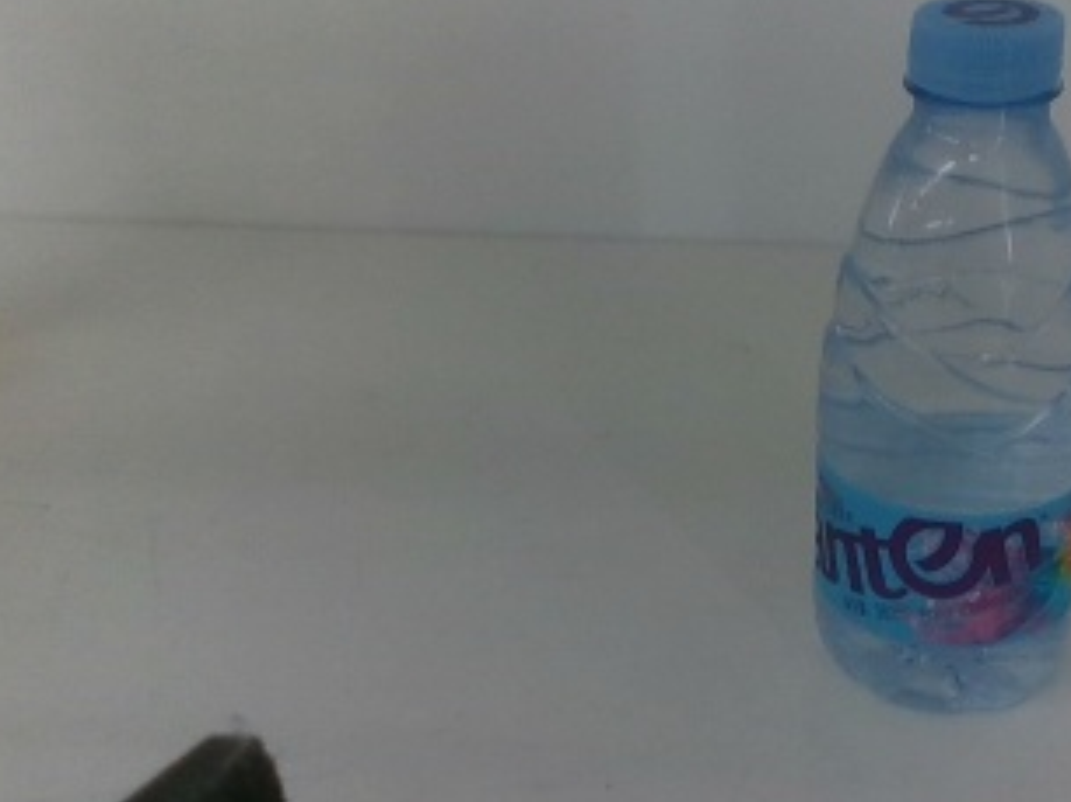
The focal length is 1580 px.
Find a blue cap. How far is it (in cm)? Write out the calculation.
Location: (981, 36)
Edge pixels: (911, 49), (1062, 49)
Size in pixels = 1062 - 911 = 151 px
Physical size: about 3.0 cm
Depth = focal length * physical size / size in pixels = 1580 * 3.0 / 151 = 31.4 cm
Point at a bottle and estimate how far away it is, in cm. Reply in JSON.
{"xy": [957, 418], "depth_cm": 34.5}
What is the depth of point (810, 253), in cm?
63.2
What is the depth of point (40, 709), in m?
0.386
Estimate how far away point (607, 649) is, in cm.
40.7
